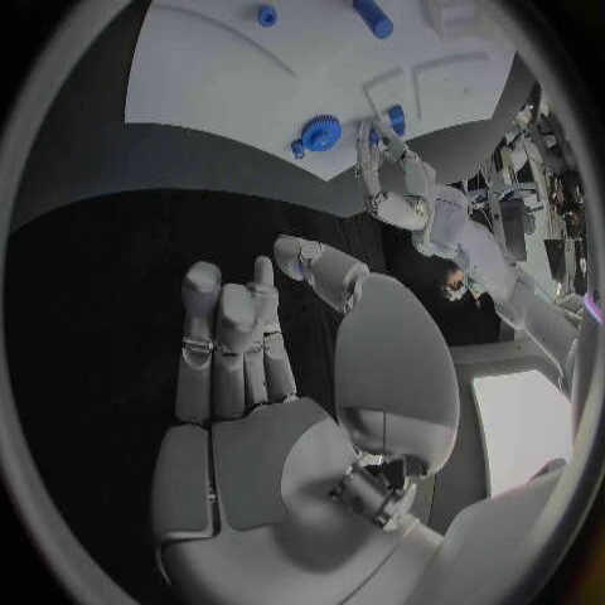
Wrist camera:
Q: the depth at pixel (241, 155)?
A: ~0.226 metres
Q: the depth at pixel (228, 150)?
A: ~0.206 metres
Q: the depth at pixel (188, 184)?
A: ~0.239 metres
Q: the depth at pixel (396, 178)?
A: ~0.408 metres
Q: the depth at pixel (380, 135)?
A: ~0.193 metres
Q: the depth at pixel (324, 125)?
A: ~0.187 metres
